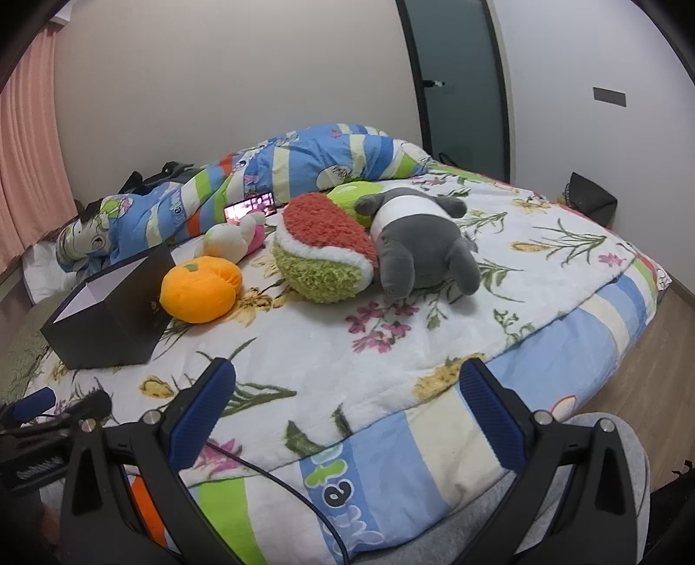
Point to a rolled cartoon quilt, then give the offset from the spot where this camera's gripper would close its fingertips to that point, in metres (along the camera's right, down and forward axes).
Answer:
(278, 174), offset (-0.209, -0.357, 0.595)

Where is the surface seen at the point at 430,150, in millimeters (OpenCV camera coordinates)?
(521, -847, 1502)

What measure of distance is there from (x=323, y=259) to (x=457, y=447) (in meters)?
0.224

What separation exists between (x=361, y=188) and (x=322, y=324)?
11.44 inches

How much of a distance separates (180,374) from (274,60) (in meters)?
1.460

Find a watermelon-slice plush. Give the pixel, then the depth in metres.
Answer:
(324,252), 0.286 metres

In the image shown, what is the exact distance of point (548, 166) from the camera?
4.629 ft

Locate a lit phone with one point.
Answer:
(251, 207)

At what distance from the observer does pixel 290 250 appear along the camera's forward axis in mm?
313

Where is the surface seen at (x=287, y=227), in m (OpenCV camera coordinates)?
(-0.079, -0.071, 0.332)

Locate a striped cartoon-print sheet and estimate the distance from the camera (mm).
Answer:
(391, 456), 174 mm

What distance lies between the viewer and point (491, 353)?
0.755 feet

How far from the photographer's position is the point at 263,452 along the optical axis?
0.189 meters

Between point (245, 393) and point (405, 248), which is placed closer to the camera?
point (245, 393)

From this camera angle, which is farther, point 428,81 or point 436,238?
point 428,81

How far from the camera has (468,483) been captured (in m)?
0.138

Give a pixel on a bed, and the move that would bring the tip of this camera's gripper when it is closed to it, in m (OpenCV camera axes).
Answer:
[543,278], offset (0.269, -0.042, 0.169)

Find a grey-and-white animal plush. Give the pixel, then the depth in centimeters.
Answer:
(417, 244), 29.0 centimeters

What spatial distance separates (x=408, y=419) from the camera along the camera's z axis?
0.653ft

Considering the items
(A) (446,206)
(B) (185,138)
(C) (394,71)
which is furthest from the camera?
(C) (394,71)

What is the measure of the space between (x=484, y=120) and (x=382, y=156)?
1379mm

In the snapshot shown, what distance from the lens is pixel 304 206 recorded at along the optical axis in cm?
35.7

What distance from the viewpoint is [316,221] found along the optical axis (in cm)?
31.3
